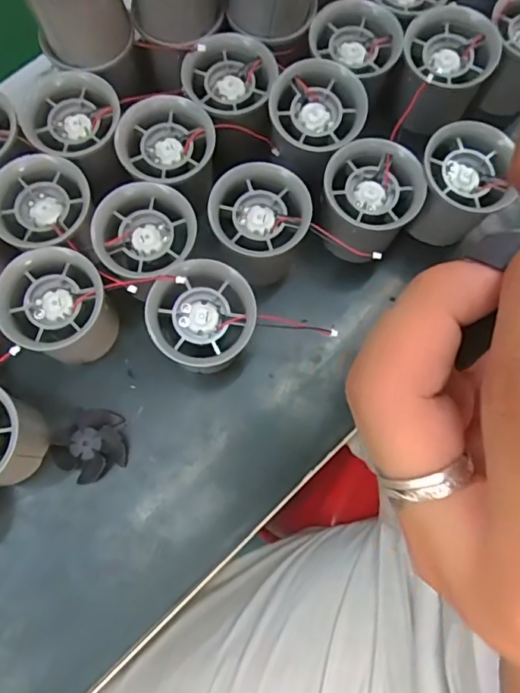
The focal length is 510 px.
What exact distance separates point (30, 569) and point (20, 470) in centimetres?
5.4

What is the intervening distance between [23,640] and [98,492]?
8.3 cm

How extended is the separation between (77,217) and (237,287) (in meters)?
0.101

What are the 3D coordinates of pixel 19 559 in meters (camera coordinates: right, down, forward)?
(-0.134, 0.118, 0.281)

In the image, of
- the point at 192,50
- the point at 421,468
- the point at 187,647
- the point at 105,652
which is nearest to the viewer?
the point at 421,468

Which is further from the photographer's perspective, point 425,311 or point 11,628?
point 11,628

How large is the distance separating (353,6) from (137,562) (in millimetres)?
357

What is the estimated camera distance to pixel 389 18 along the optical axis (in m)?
0.316

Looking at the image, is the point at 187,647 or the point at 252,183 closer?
the point at 252,183

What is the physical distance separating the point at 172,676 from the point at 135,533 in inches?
7.56

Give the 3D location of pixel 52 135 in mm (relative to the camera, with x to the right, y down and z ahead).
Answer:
(-123, -125, 298)

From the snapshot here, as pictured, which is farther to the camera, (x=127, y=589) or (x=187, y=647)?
(x=187, y=647)

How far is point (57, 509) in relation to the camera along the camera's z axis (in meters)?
0.288

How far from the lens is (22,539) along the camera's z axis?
11.15 inches

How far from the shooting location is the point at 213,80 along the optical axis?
1.033ft

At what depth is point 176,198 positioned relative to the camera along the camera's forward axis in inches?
11.14

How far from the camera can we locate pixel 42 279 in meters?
0.273

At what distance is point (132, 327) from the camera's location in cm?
31.1

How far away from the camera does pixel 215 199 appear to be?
0.284 meters

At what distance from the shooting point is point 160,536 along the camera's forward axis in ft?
0.956

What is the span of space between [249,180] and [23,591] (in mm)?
260

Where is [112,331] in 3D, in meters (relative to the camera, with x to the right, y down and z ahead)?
(-0.090, -0.009, 0.310)

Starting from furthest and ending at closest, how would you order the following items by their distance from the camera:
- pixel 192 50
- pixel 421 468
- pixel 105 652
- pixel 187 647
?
pixel 187 647
pixel 192 50
pixel 105 652
pixel 421 468
